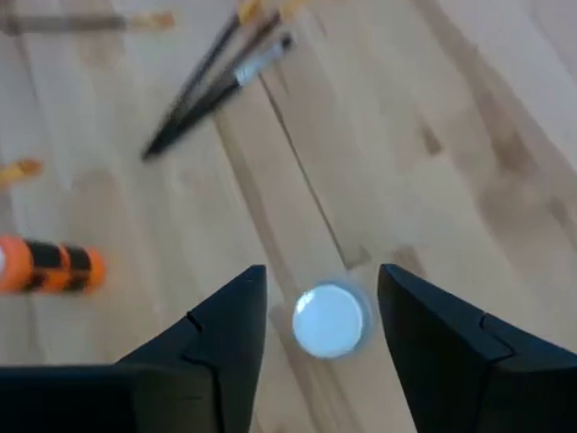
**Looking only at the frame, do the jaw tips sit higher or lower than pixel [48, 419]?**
higher

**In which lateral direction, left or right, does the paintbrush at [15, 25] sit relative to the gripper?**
left

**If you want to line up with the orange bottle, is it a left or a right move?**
left

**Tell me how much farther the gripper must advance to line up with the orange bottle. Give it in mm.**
roughly 95 millimeters

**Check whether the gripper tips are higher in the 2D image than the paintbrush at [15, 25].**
no

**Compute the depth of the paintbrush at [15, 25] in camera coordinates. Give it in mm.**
roughly 353 millimeters

